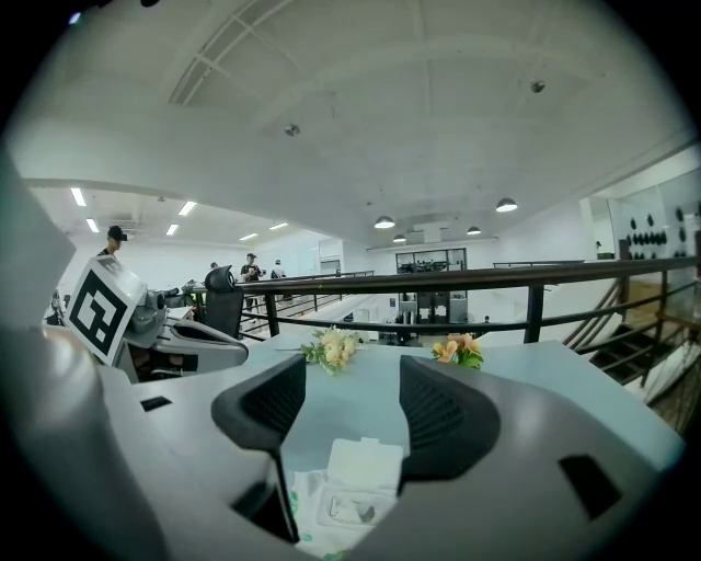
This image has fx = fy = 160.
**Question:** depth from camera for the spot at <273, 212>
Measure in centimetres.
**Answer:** Close to 285.0 cm.

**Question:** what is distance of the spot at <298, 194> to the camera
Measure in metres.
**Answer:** About 3.132 m from the camera.

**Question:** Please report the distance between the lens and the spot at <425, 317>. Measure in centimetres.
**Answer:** Roughly 663.2 cm from the viewpoint.

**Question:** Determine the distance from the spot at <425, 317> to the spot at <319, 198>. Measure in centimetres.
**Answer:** About 607.6 cm, straight-line.

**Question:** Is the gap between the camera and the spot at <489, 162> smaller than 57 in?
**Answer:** nope

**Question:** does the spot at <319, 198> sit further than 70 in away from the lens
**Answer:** yep

